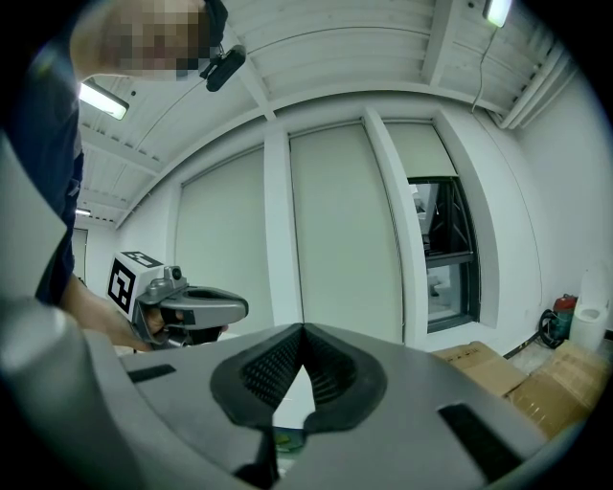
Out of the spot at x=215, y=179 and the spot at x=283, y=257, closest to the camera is the spot at x=283, y=257.
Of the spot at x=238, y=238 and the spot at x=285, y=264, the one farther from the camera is the spot at x=238, y=238.
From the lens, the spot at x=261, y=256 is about 1.162 meters away.
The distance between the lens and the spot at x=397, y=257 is 0.955 meters.
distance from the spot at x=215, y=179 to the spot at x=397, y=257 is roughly 1.968 meters
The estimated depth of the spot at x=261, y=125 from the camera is 1.148 meters.
